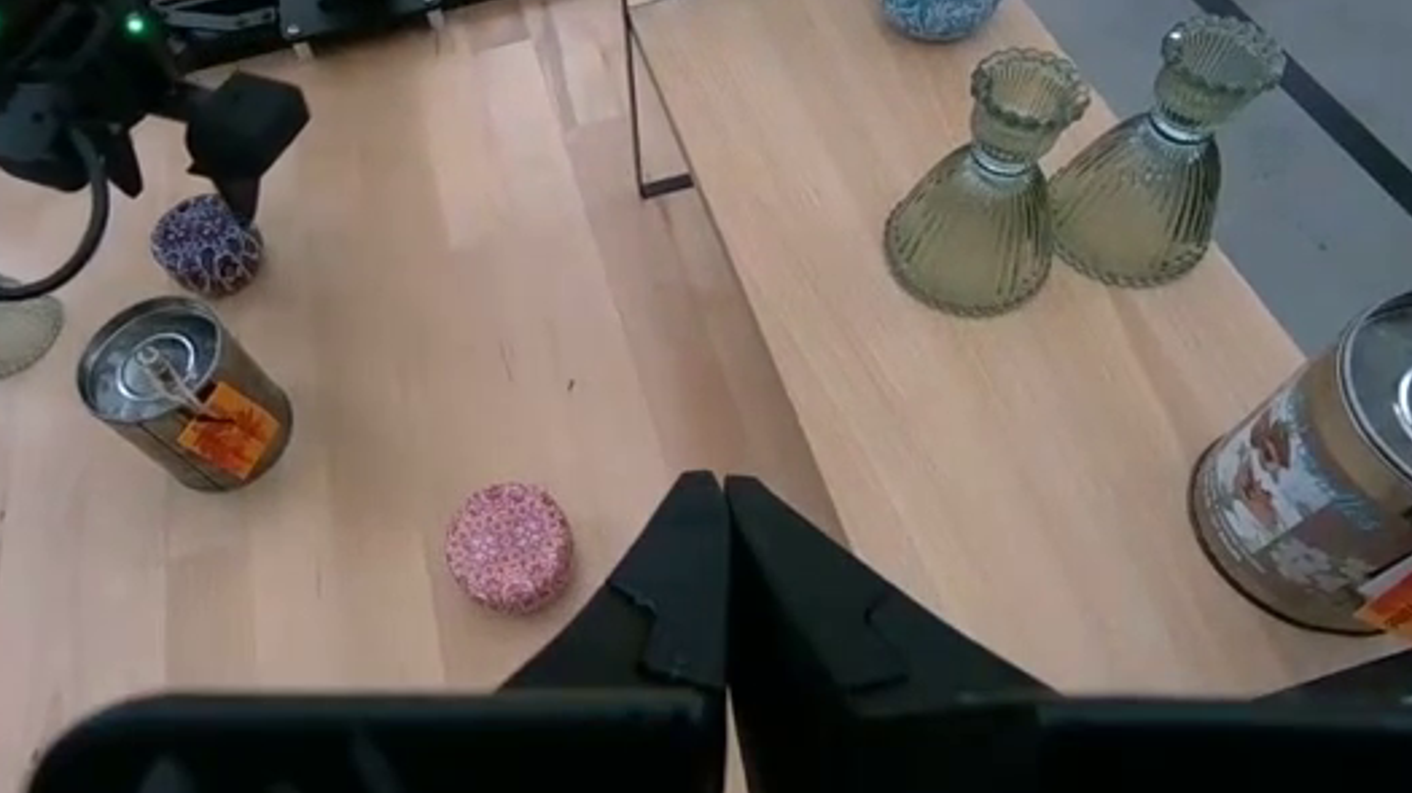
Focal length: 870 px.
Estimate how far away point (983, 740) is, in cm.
4.1
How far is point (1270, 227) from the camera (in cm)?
154.1
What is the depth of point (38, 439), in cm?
52.5
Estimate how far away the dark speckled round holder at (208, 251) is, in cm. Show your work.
Actual size ≈ 6.8 cm
Opposite edges: (170, 208), (246, 284)
Apparent size = √((246 − 170)² + (284 − 208)²) = 107 px
Distance = focal length × actual size ÷ apparent size = 870 × 6.8 ÷ 107 = 55.3 cm
